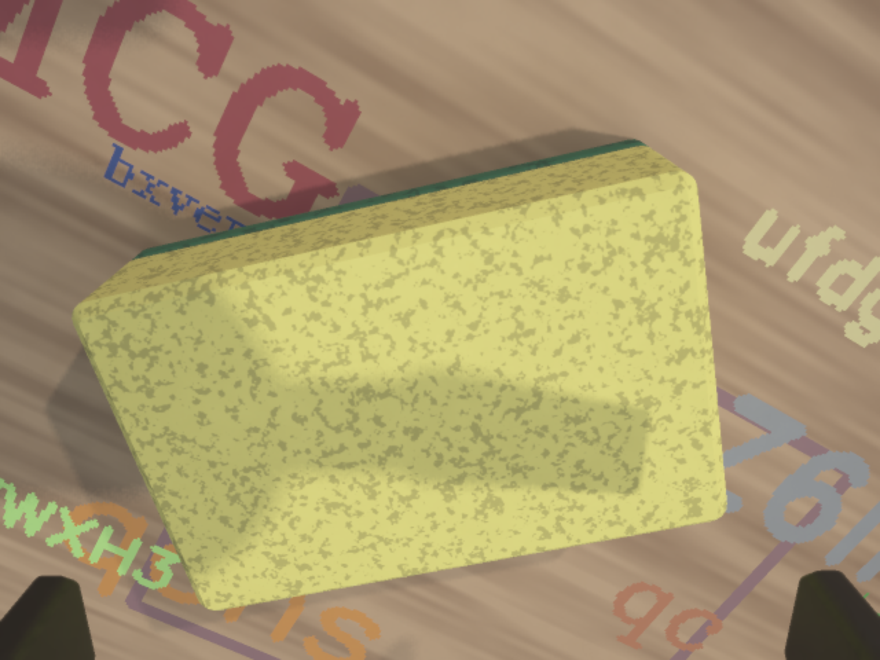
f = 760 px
Measure the gap from the fingertips to the surface at (492, 24). (Unit: cm)
9.7 cm
How far would the fingers have to move in a straight line to touch the sponge near (421, 377) in cm?
4.0 cm
In the tool frame, what's the up-or-down component of the offset to the surface at (586, 109) from the tool axis in cm?
Up: 5.5 cm
Based on the hand-eye camera, up or down to aim at the surface at (4, 233)?
Up
Which way must you shift to be aligned with the surface at (586, 109): left or right?
Right
